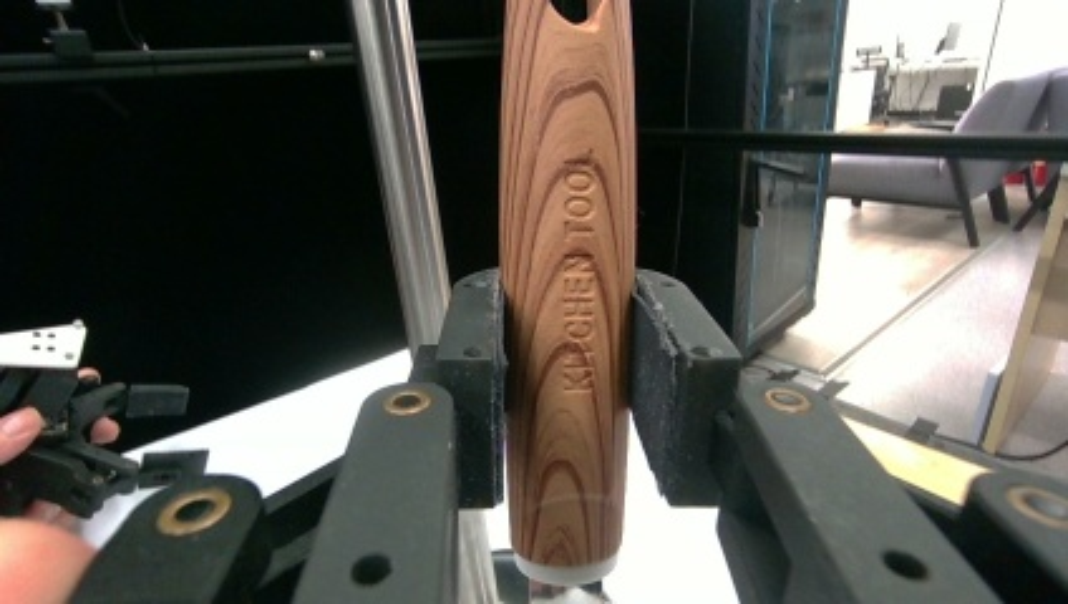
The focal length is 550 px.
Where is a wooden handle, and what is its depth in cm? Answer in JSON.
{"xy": [568, 71], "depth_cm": 8.6}
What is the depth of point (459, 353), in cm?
7.6
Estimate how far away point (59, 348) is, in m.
0.339
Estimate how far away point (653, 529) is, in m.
0.352
